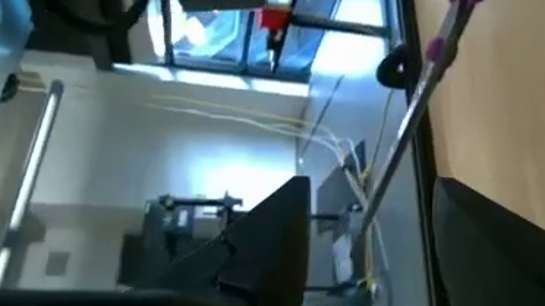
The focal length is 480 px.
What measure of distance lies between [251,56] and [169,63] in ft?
2.45

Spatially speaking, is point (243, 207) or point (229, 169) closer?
point (243, 207)

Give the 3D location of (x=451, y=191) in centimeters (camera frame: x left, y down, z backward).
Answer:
(-3.6, 0.8, -9.3)

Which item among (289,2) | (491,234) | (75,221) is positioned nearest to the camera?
(491,234)

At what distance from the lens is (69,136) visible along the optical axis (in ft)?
13.30

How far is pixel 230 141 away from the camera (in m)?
4.34

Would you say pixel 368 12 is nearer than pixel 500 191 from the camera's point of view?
No

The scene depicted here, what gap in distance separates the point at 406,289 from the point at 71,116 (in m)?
3.07

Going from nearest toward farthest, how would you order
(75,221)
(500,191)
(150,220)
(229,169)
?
(500,191) → (150,220) → (75,221) → (229,169)

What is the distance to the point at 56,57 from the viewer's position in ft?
13.95

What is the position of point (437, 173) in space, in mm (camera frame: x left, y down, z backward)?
(-185, 24, -520)

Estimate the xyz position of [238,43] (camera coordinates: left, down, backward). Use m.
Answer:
(0.304, -0.997, -4.310)

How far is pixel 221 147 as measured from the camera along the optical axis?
169.19 inches

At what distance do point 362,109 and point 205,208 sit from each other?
133.6cm

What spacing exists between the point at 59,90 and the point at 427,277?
412.1 centimetres

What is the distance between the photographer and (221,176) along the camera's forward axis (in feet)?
13.78

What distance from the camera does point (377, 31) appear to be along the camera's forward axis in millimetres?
3032

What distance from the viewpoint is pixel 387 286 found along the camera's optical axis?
8.496 feet

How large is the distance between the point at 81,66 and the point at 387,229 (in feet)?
9.99

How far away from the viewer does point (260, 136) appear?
14.468 ft

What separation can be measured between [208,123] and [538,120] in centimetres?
408.2

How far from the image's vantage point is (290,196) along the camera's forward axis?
0.09m

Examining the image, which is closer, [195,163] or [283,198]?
[283,198]
